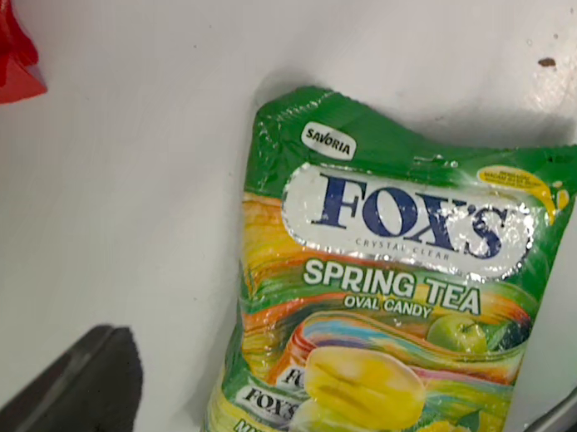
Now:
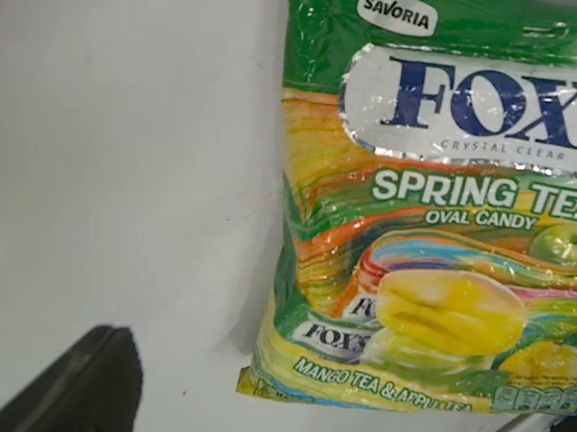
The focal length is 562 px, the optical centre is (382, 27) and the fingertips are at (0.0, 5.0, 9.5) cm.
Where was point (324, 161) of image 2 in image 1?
[269, 249]
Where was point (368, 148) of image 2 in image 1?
[302, 241]
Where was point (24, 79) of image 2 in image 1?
[56, 175]
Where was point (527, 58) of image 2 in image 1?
[421, 180]
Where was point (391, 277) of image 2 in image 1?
[317, 352]
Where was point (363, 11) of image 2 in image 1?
[305, 139]
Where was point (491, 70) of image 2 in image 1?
[393, 187]
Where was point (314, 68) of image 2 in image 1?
[266, 179]
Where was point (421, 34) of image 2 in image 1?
[344, 158]
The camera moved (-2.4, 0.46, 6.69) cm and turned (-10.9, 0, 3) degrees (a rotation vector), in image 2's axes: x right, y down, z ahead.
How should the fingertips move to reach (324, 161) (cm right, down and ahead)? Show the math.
Same point in image 1: (269, 249)
Lens distortion: small, but non-square pixels can throw off triangulation
Depth by eye ≈ 16.7 cm
Right of the camera ≈ -1.7 cm
Down from the camera ≈ 3.7 cm
Offset = (right, down, depth) − fingertips = (-1.7, 3.7, 16.7) − (0.0, 5.0, 9.5) = (-1.7, -1.3, 7.2) cm
Would closing now pinch that exact spot? no
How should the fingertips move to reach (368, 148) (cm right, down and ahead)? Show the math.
Same point in image 1: (302, 241)
Lens distortion: small
Without the rotation = (302, 241) rotated by (10.9, 0, -3) degrees = (314, 129)
Shift in x = 314 − 368 = -54 px
Pixels from centre = 314 − 382 = -68 px
Depth = (focal length × move right − pixels from centre × move ahead) ÷ shift = (562 × (-2.4) − (-68) × 6.69) ÷ (-54) = (-1348.8 − (-454.92)) ÷ (-54) = -893.88 ÷ (-54) = 16.6 cm
Right of the camera ≈ -0.4 cm
Down from the camera ≈ 3.4 cm
Offset = (right, down, depth) − fingertips = (-0.4, 3.4, 16.6) − (0.0, 5.0, 9.5) = (-0.4, -1.6, 7.1) cm
Would closing now pinch that exact spot? no
